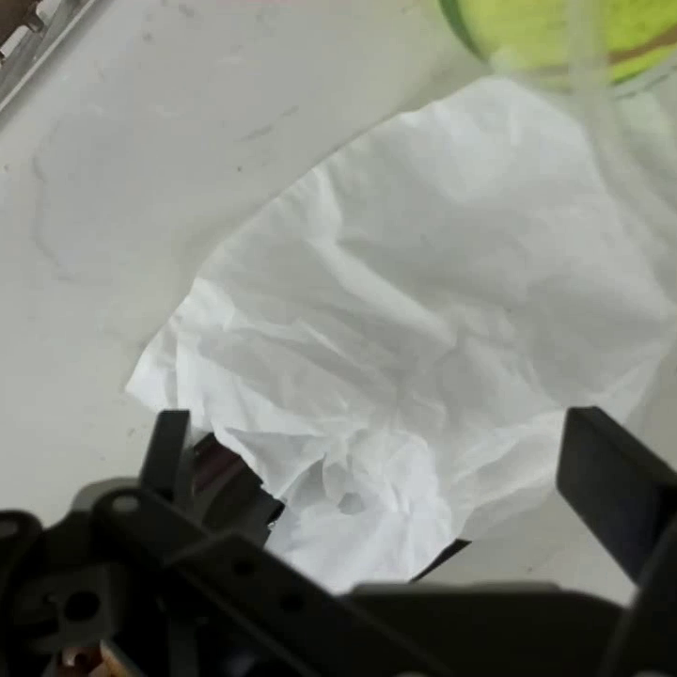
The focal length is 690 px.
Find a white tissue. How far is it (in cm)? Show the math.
Position in the image: (428, 304)
Edge pixels: (261, 477), (599, 176)
Apparent size = √((599 − 261)² + (477 − 176)²) = 453 px
True size ≈ 13.7 cm
Distance = focal length × true size ÷ apparent size = 690 × 13.7 ÷ 453 = 20.9 cm
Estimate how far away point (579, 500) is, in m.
0.152
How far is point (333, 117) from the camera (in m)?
0.187
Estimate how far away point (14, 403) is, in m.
0.212
